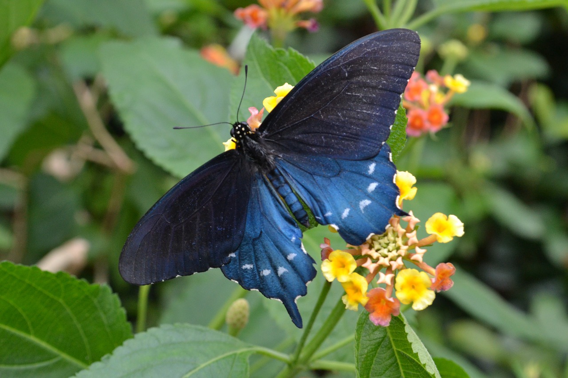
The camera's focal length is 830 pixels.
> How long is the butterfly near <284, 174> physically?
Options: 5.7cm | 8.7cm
8.7cm
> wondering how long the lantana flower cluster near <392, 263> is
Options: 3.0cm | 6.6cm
3.0cm
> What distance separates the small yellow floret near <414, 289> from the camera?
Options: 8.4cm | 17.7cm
17.7cm
